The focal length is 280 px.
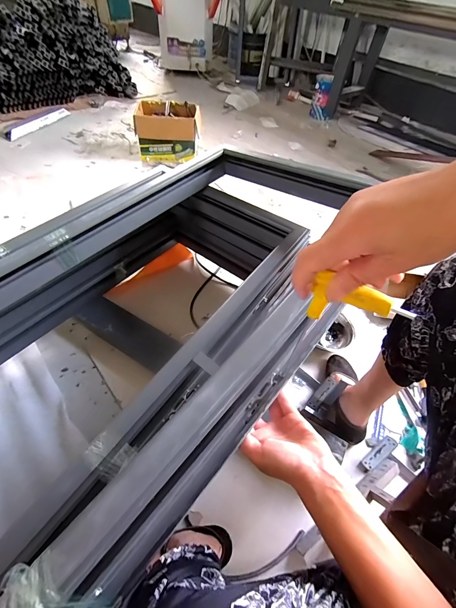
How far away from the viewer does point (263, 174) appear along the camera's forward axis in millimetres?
784

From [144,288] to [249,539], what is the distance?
747 mm

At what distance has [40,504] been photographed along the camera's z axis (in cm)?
55.0

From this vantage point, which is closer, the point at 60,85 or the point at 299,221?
the point at 299,221

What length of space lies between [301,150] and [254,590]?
2.25 meters

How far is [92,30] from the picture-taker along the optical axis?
1.90 metres

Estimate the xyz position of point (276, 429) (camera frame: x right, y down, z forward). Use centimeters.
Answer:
(6.6, 17.0, 38.4)

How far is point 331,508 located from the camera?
28.9cm

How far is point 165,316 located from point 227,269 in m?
0.29

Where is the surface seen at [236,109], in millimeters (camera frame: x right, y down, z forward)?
(73, -1609, 2330)

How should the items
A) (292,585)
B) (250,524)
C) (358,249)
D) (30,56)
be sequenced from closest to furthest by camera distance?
(358,249) → (292,585) → (250,524) → (30,56)

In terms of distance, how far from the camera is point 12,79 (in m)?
1.81

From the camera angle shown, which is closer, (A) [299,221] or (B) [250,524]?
(B) [250,524]

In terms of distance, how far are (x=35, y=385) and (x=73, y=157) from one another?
1423 millimetres

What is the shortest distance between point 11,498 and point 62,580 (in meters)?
0.49

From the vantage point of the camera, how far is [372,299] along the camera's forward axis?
9.17 inches

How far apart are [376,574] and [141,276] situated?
36.53 inches

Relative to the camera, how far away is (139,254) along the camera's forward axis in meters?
0.99

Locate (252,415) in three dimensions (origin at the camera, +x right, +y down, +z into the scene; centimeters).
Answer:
(3.4, 15.0, 37.9)

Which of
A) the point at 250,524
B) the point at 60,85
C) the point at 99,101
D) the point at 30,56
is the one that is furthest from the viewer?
the point at 99,101

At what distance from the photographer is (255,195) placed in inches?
58.40

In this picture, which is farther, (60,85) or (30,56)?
(60,85)

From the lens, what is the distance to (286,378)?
0.40 metres
